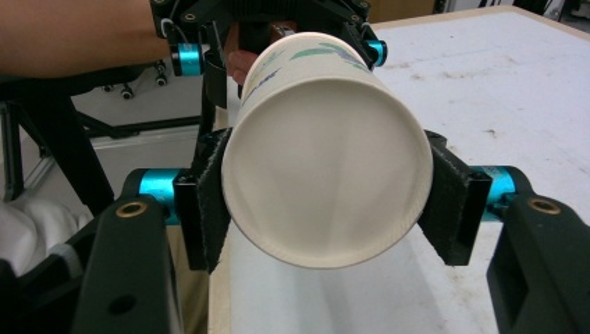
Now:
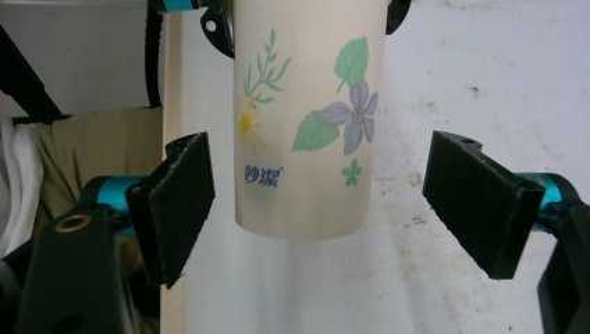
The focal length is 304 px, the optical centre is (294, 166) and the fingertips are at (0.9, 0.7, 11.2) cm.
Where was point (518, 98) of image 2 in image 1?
[537, 133]
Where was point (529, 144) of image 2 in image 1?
[563, 168]
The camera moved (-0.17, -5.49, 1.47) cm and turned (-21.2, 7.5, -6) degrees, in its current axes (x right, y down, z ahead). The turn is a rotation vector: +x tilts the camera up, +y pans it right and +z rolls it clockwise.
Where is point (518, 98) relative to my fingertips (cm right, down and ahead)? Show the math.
In image 1: (537, 133)
Lens distortion: small
With the camera's turn undone = (537, 133) rotated by (21.2, -7.5, 6) degrees = (504, 43)
Disparity in y = 43 - 98 = -55 px
Pixels from centre = 43 - 166 = -123 px
Depth = (focal length · move down - pixels from centre · move ahead) / disparity = (304 · (-5.49) - (-123) · 1.47) / (-55) = (-1668.96 - (-180.81)) / (-55) = -1488.15 / (-55) = 27.1 cm
Right of the camera ≈ 20.2 cm
Down from the camera ≈ -6.2 cm
From the fingertips = (right, down, depth) - fingertips = (20.2, -6.2, 27.1) - (0.9, 0.7, 11.2) = (19.3, -6.9, 15.9) cm
Is that point where the fingertips would close? no
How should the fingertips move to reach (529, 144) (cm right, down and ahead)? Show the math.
In image 1: (563, 168)
Lens distortion: small
With the camera's turn undone = (563, 168) rotated by (21.2, -7.5, 6) degrees = (514, 82)
Disparity in y = 82 - 144 = -62 px
Pixels from centre = 82 - 166 = -84 px
Depth = (focal length · move down - pixels from centre · move ahead) / disparity = (304 · (-5.49) - (-84) · 1.47) / (-62) = (-1668.96 - (-123.48)) / (-62) = -1545.48 / (-62) = 24.9 cm
Right of the camera ≈ 19.5 cm
Down from the camera ≈ -1.9 cm
From the fingertips = (right, down, depth) - fingertips = (19.5, -1.9, 24.9) - (0.9, 0.7, 11.2) = (18.6, -2.6, 13.7) cm
Is that point where the fingertips would close? no
